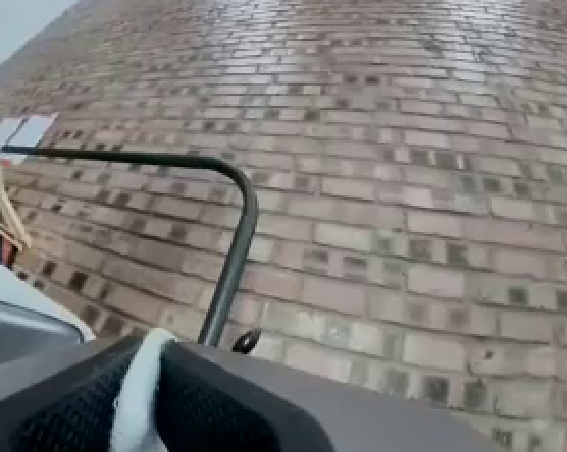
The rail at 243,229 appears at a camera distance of 0.421 meters.
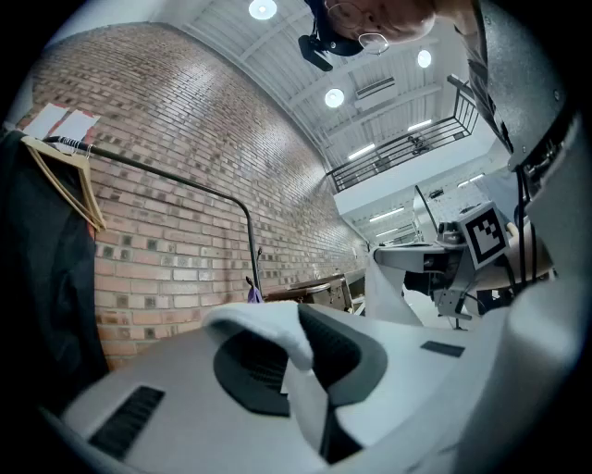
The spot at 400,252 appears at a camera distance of 0.166 meters.
